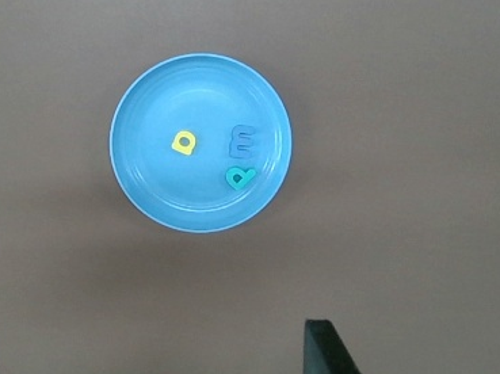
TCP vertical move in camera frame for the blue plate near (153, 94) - Up
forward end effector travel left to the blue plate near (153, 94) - 41.7 centimetres
